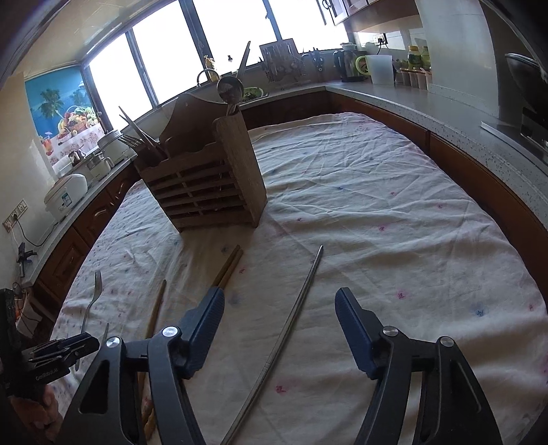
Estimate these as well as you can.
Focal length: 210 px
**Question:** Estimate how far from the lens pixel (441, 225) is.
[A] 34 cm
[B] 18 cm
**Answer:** B

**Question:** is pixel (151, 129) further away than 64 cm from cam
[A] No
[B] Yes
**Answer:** B

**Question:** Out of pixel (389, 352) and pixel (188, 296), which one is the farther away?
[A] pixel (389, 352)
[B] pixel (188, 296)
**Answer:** B

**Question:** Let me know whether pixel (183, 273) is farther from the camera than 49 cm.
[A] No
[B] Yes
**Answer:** A

